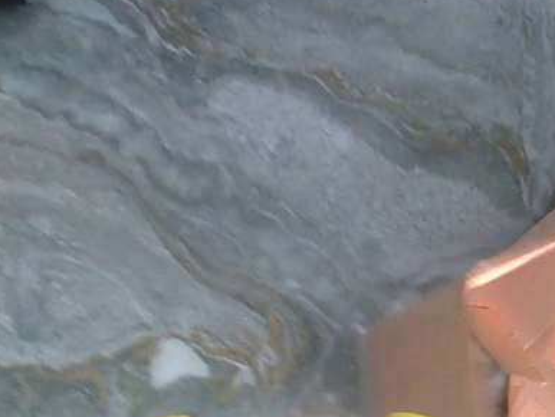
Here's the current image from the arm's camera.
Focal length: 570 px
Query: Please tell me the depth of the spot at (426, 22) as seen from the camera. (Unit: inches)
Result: Depth: 12.3 inches.
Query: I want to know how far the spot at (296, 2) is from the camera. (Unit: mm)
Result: Depth: 294 millimetres.
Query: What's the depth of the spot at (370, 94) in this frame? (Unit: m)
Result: It's 0.284 metres away.
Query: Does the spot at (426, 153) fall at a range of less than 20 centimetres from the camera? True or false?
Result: False
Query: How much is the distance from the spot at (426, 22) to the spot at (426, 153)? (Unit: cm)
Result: I get 8.1 centimetres.
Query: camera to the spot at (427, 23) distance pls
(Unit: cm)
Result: Approximately 31.2 centimetres.
